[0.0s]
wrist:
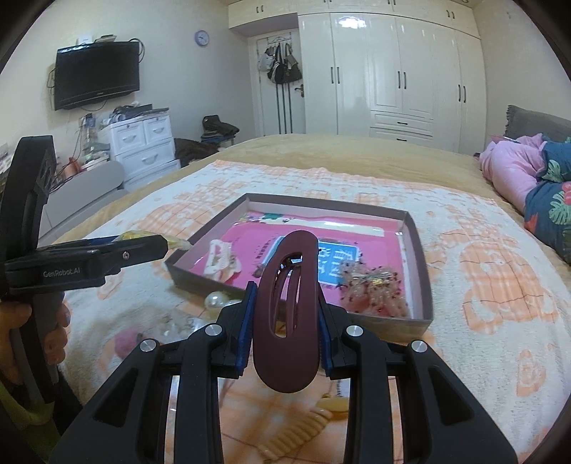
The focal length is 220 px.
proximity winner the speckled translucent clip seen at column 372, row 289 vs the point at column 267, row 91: The speckled translucent clip seen at column 372, row 289.
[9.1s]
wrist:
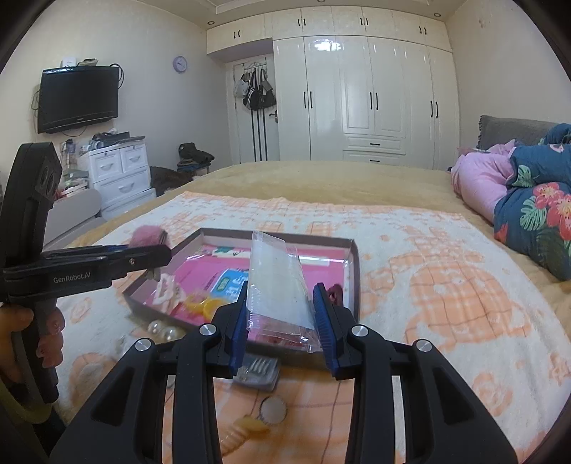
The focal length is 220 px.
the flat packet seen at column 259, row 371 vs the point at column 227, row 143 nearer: The flat packet seen at column 259, row 371.
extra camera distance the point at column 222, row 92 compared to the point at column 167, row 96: 39.1 in.
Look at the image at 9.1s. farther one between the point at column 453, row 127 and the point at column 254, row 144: The point at column 254, row 144.
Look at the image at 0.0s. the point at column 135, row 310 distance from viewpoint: 8.3 in.
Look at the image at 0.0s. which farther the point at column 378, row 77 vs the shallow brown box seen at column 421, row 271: The point at column 378, row 77.
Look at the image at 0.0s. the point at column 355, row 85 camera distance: 79.3 in.
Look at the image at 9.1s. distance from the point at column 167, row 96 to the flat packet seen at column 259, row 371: 104.5 in.
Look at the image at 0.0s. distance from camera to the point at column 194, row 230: 14.8 in.
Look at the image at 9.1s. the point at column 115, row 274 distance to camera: 4.5 in.
